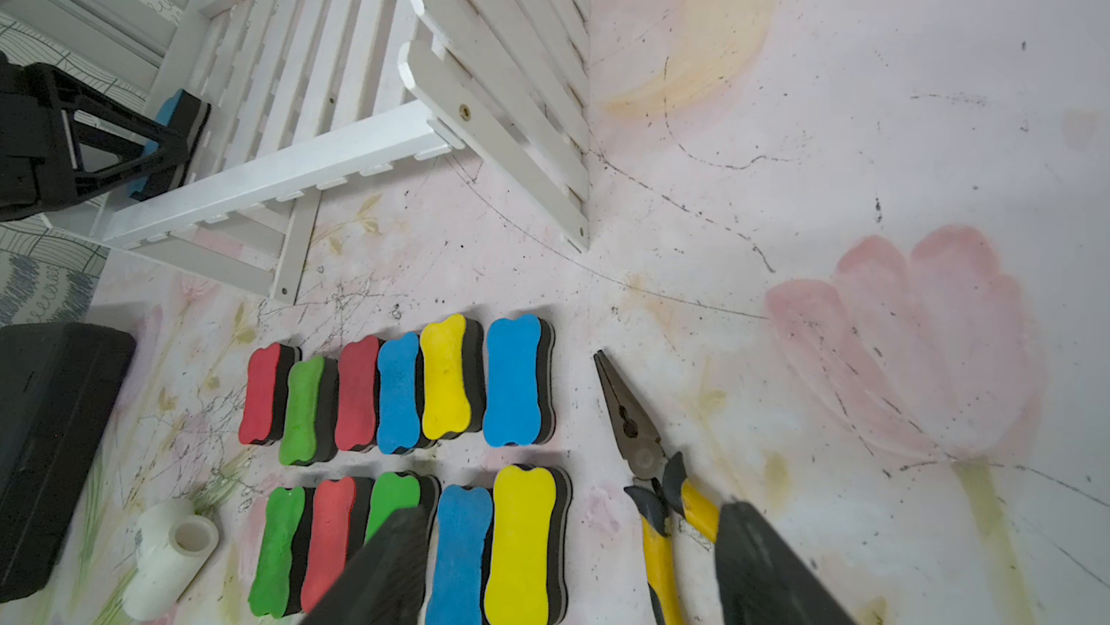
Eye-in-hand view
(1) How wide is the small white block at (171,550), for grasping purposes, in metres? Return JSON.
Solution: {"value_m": 0.048}
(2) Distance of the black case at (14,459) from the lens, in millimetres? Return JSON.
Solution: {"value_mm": 449}
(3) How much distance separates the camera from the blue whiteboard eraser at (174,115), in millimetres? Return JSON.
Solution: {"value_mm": 313}
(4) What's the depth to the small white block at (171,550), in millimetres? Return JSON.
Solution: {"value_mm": 351}
